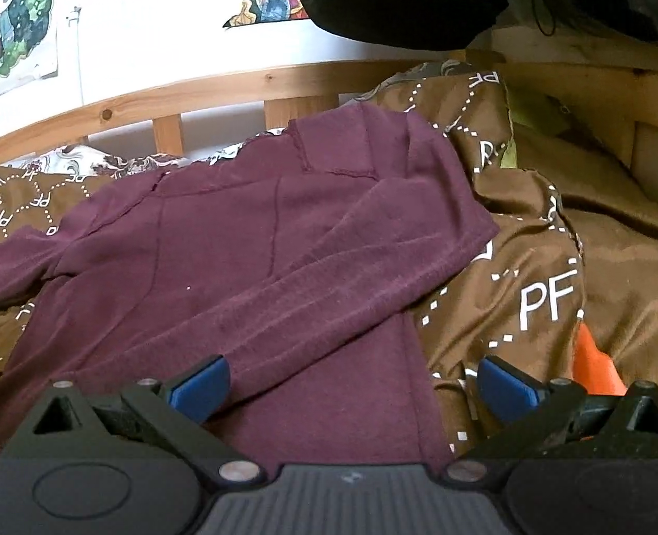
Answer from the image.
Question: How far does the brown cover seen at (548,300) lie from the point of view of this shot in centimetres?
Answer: About 16.6 cm.

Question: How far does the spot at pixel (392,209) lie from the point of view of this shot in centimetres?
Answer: About 28.0 cm.

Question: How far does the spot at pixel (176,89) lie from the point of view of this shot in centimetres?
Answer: About 54.6 cm.

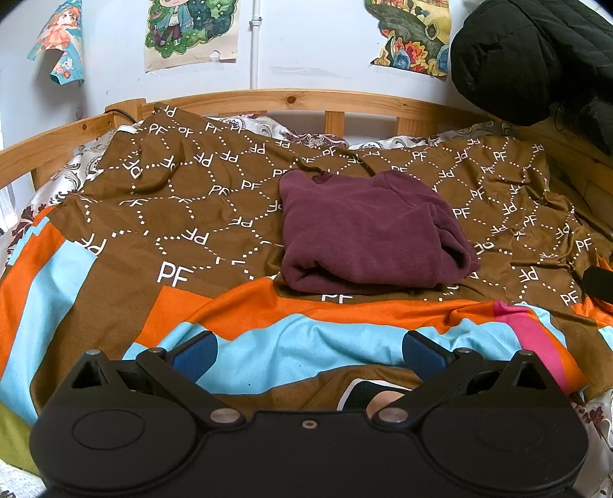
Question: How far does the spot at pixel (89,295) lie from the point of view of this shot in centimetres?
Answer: About 20.7 cm.

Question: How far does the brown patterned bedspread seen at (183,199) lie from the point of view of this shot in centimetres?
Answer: About 37.5 cm.

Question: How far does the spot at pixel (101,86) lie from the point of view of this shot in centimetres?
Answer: About 53.8 cm.

